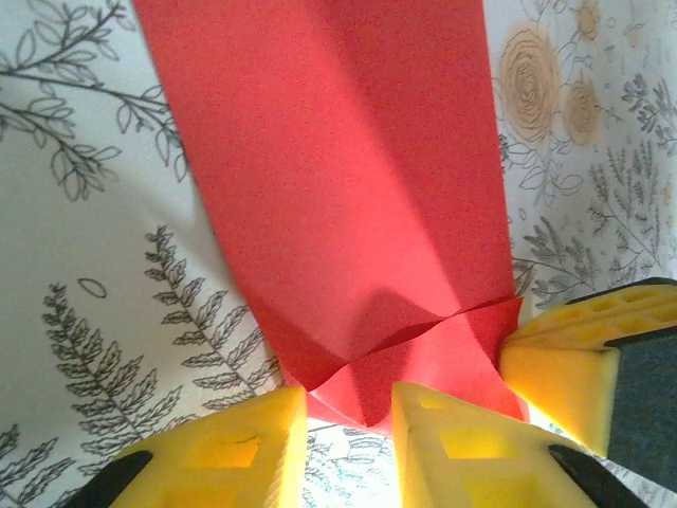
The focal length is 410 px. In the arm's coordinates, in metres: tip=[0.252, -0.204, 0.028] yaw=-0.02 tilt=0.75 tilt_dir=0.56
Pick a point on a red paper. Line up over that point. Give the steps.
Red paper: pixel (336, 124)
Where the gripper would land: (317, 387)
Error right in the image: about 0.007 m
Error up in the image: about 0.066 m
Image right, in the arm's axes = (cos(yaw), sin(yaw)) = (cos(-0.02), sin(-0.02)) = (1.000, -0.020)
Image up, in the arm's axes = (-sin(yaw), cos(yaw)) = (0.020, 1.000)
Move = error right * image right + error up * image up = 0.007 * (1.000, -0.020) + 0.066 * (0.020, 1.000) = (0.008, 0.066) m
Goal = tip + move = (0.252, -0.204) + (0.008, 0.066) = (0.260, -0.138) m
Distance to move = sqrt(0.008^2 + 0.066^2) = 0.066 m
Lined up before moving (within 0.02 m)? 0.066 >= 0.02, so no
